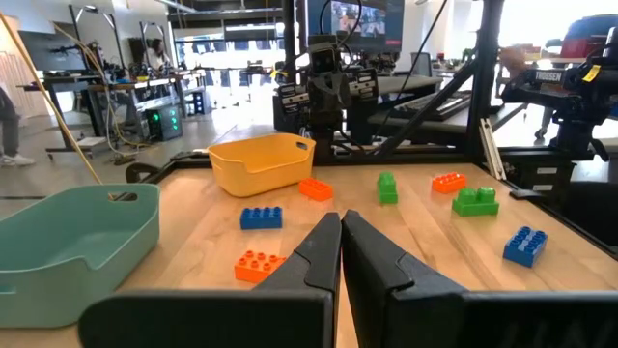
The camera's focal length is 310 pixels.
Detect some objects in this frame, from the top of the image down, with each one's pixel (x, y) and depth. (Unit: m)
1. computer monitor: [379, 30]; 1.365 m
2. computer monitor: [55, 51]; 3.563 m
3. black computer tower: [164, 123]; 4.566 m
4. yellow plastic bin: [257, 165]; 0.716 m
5. orange toy brick: [454, 182]; 0.594 m
6. green toy brick: [386, 182]; 0.548 m
7. orange toy brick: [312, 188]; 0.583 m
8. green toy brick: [469, 202]; 0.499 m
9. blue toy brick: [267, 217]; 0.478 m
10. blue toy brick: [524, 247]; 0.375 m
11. green plastic bin: [61, 254]; 0.411 m
12. orange toy brick: [252, 267]; 0.359 m

